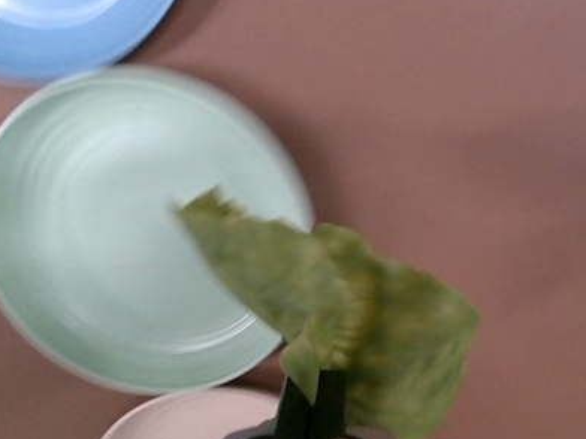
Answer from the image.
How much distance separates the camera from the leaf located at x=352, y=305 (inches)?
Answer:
around 6.1 inches
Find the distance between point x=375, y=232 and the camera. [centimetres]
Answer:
around 34.5 centimetres
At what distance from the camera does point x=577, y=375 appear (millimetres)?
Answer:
around 356 millimetres
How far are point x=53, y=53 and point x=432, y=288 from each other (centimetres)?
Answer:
around 26.7 centimetres
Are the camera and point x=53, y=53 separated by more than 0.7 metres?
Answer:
no
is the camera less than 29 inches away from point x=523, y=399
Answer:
yes
